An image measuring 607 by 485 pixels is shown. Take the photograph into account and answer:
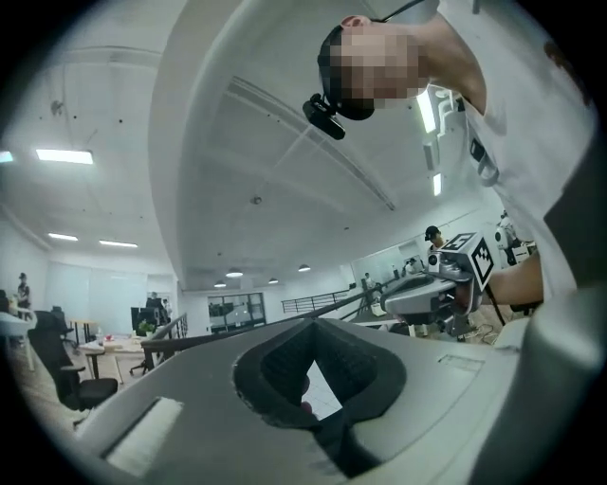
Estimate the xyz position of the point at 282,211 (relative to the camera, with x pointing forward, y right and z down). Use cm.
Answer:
(376.2, -59.9, -85.8)

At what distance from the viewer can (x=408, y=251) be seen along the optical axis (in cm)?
447.7

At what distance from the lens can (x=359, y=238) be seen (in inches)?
210.49

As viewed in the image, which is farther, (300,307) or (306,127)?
(300,307)

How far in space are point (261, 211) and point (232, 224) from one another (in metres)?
0.893

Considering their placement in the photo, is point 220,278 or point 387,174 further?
point 220,278

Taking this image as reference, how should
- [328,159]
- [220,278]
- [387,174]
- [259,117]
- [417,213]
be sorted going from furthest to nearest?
[220,278]
[417,213]
[387,174]
[328,159]
[259,117]

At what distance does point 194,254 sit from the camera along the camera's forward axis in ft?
14.070

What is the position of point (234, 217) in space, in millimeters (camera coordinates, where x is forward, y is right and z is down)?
(3437, -1790, -675)

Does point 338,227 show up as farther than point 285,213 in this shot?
Yes

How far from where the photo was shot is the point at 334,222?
489.9 cm

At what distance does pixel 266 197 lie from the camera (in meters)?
3.125

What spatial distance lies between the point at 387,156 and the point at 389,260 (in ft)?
11.854

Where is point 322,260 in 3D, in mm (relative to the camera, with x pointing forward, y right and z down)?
(5966, 777, 695)

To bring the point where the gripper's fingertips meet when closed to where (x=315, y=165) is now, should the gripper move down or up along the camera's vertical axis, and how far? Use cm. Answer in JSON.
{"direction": "up", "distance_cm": 155.9}

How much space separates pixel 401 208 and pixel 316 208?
3.270 meters

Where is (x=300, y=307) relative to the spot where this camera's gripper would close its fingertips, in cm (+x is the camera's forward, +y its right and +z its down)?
(573.5, -19.3, 269.4)

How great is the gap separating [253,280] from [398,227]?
619.6cm

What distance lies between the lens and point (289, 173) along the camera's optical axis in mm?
2632

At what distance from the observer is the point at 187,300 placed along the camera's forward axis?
16.671 feet

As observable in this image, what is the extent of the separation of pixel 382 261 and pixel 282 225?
12.571 ft

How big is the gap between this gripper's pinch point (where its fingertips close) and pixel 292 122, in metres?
2.295

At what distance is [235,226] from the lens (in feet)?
12.377

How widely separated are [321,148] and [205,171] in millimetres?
2073

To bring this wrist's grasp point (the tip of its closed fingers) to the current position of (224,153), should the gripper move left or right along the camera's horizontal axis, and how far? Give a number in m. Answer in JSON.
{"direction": "left", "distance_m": 1.296}

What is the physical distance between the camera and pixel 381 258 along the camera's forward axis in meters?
4.943

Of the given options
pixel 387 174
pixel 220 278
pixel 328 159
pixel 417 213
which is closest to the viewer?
pixel 328 159
